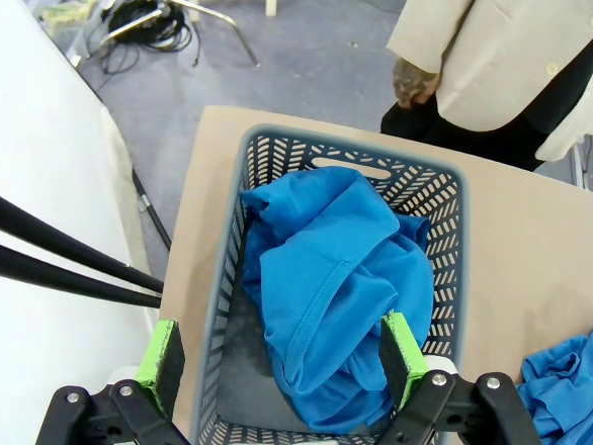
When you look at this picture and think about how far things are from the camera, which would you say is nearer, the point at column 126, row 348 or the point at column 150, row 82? the point at column 126, row 348
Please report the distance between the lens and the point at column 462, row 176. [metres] 0.33 m
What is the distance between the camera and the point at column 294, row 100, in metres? 1.46 m
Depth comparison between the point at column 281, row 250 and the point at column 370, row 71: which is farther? the point at column 370, row 71
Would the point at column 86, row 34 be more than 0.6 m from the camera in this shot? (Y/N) Y
